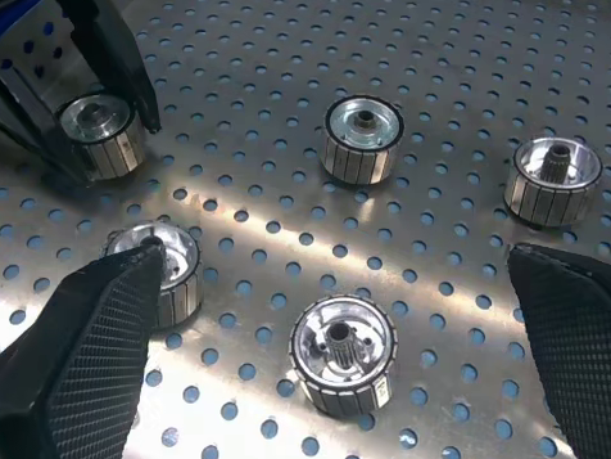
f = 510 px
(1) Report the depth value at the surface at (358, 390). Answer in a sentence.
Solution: The range from the camera to the surface at (358, 390) is 7.1 inches.
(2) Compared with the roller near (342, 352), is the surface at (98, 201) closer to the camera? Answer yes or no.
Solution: No.
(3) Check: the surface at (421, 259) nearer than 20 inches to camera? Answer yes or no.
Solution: Yes.
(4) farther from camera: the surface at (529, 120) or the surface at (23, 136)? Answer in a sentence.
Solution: Between the surface at (23, 136) and the surface at (529, 120), the one that lies farther from the camera is the surface at (529, 120).
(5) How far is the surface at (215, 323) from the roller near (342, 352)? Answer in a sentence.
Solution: The Euclidean distance from the surface at (215, 323) to the roller near (342, 352) measures 2.3 inches.
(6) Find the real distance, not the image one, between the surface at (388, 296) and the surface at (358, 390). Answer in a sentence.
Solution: Measured in 3D, the distance from the surface at (388, 296) to the surface at (358, 390) is 2.2 inches.
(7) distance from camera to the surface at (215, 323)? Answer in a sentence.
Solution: The range from the camera to the surface at (215, 323) is 8.4 inches.
